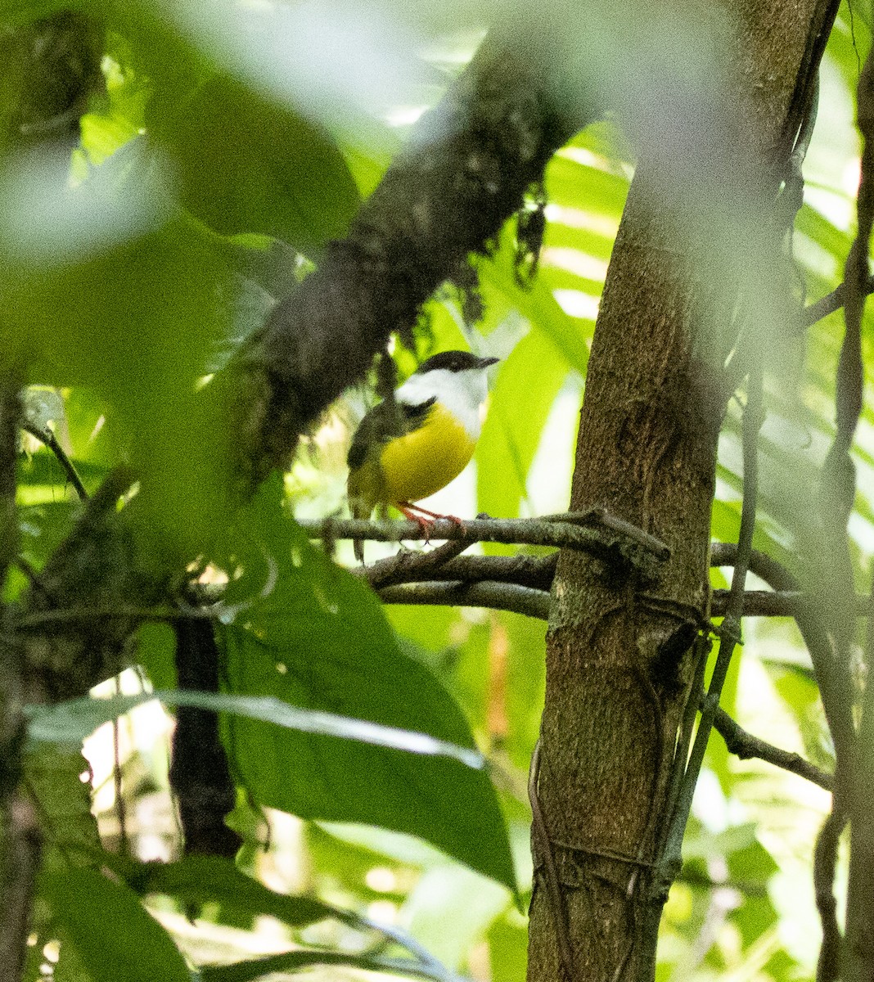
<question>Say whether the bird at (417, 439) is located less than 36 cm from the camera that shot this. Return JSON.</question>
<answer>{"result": false}</answer>
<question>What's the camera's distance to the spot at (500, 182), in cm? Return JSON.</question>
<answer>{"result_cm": 28.4}</answer>
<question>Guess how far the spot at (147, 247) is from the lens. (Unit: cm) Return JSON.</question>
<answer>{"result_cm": 25.6}</answer>
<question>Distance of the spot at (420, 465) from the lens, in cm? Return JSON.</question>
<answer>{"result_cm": 69.2}</answer>
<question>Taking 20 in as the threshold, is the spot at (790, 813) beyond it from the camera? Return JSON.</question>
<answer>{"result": true}</answer>
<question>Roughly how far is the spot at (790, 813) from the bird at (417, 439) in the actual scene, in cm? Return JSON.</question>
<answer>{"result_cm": 23.1}</answer>
